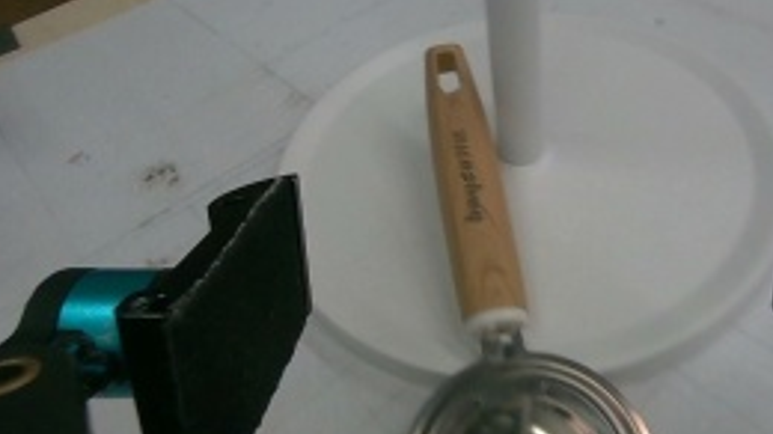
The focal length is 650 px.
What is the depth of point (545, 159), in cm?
26.7
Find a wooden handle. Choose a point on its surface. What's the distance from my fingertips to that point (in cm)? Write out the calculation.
Where the fingertips would meet: at (526, 224), depth ≈ 11.2 cm
Wooden handle: at (465, 164), depth ≈ 22.9 cm
Ahead = object depth − fingertip depth = 22.9 − 11.2 = 11.7 cm
Right of the fingertips ≈ -1.2 cm
Down from the fingertips ≈ -1.4 cm
Total distance = √(ahead² + right² + down²) = √(11.7² + (-1.2)² + (-1.4)²) = 11.8 cm
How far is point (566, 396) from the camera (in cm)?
18.7
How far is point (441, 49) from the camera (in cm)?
26.5
